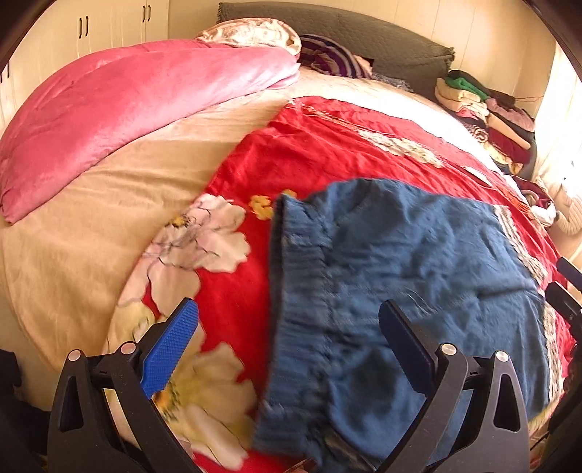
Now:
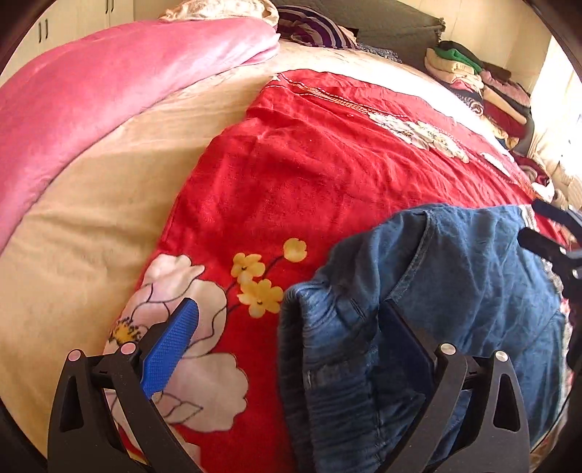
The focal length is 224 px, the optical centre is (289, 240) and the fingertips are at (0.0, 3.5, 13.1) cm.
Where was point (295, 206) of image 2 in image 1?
[291, 174]
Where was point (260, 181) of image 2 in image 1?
[271, 159]
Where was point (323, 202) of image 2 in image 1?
[309, 173]
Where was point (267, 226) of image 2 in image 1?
[273, 183]
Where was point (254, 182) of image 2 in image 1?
[268, 159]
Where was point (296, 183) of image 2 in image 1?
[293, 162]
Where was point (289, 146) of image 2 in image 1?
[292, 143]
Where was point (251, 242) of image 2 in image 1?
[263, 190]
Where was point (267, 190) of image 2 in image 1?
[275, 164]
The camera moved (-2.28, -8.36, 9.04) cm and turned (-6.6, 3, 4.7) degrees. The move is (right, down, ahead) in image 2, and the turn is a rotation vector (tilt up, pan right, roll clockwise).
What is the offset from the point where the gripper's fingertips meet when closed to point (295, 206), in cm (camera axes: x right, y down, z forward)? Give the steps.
Same point in image 1: (291, 174)
Lens distortion: small
With the camera's turn undone = (291, 174) rotated by (6.6, -3, -4.7) degrees = (272, 145)
Shift in y = 145 - 206 = -61 px
Pixels from centre = 145 - 240 = -95 px
Depth = (focal length * move down - pixels from centre * move ahead) / shift = (224 * (-8.36) - (-95) * 9.04) / (-61) = (-1872.64 - (-858.8)) / (-61) = -1013.84 / (-61) = 16.6 cm
Right of the camera = (x - centre x) * depth / focal length = (295 - 289) * 16.6 / 224 = 0.4 cm
Down from the camera = (y - centre y) * depth / focal length = (206 - 240) * 16.6 / 224 = -2.5 cm
Offset = (right, down, depth) - fingertips = (0.4, -2.5, 16.6) - (0.0, 3.5, 13.1) = (0.4, -6.0, 3.5) cm
Between the fingers? no
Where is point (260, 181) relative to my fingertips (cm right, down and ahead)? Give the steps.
Same point in image 1: (271, 159)
Lens distortion: too large to triangulate
Depth by eye: about 16.3 cm
Right of the camera = (x - centre x) * depth / focal length = (260 - 289) * 16.3 / 224 = -2.1 cm
Down from the camera = (y - centre y) * depth / focal length = (181 - 240) * 16.3 / 224 = -4.3 cm
Offset = (right, down, depth) - fingertips = (-2.1, -4.3, 16.3) - (0.0, 3.5, 13.1) = (-2.1, -7.8, 3.2) cm
Between the fingers? no
